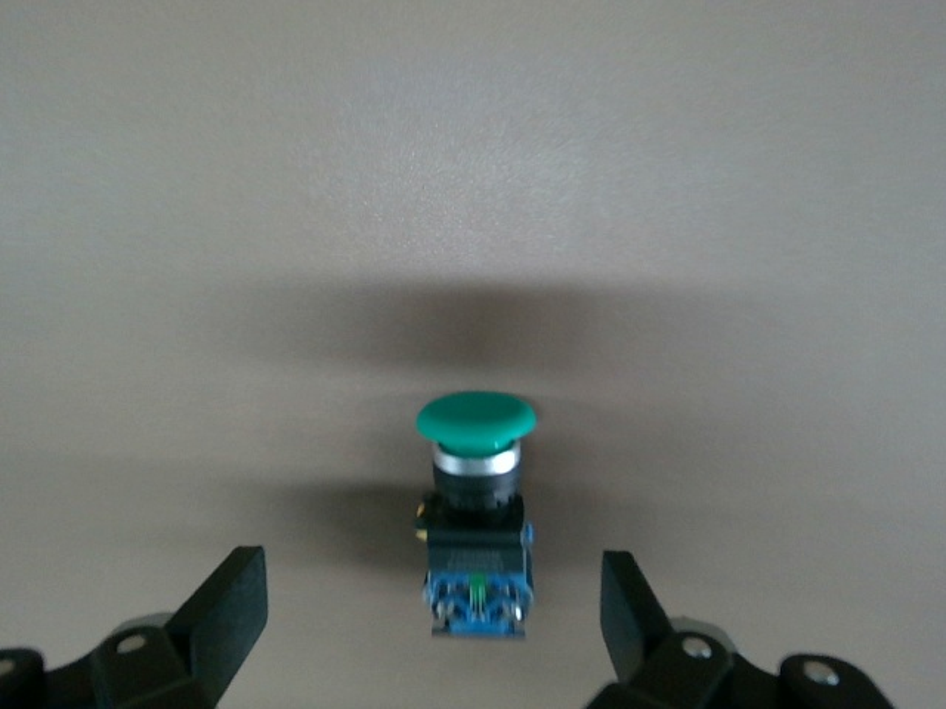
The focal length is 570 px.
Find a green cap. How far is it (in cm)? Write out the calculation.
Location: (475, 424)
Opposite edges: (417, 424), (534, 424)
Apparent span = 534 - 417 = 117 px
Actual span ~ 3.7 cm
Distance from the camera = focal length * actual span / apparent span = 570 * 3.7 / 117 = 18.0 cm
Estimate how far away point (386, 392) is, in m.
0.206
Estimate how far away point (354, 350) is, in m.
0.204
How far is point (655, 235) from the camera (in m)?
0.190
